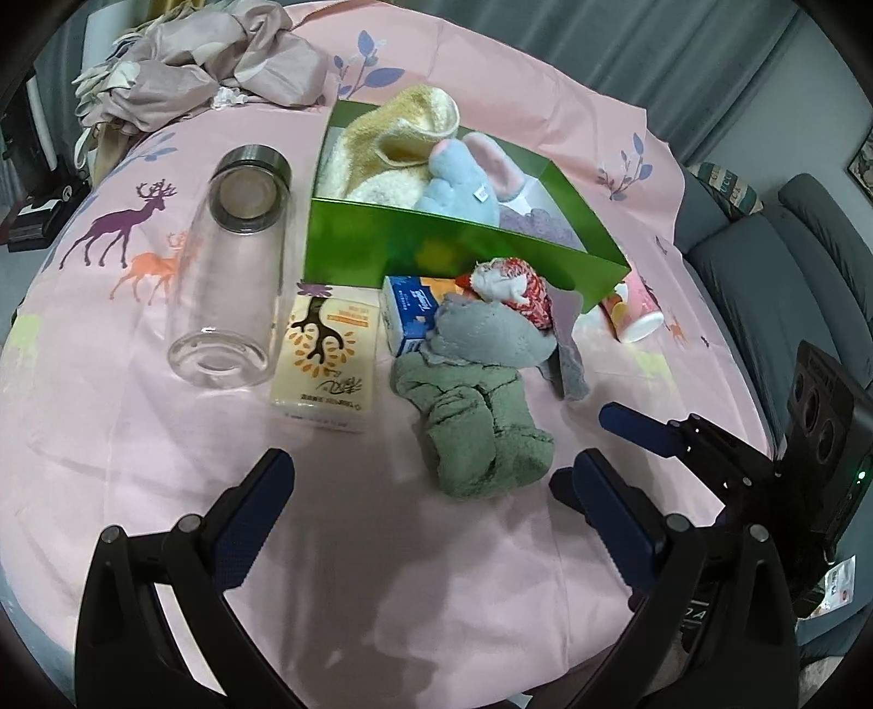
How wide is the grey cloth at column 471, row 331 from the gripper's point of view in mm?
35mm.
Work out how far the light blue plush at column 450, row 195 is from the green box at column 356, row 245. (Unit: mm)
69mm.
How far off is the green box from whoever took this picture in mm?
190mm.
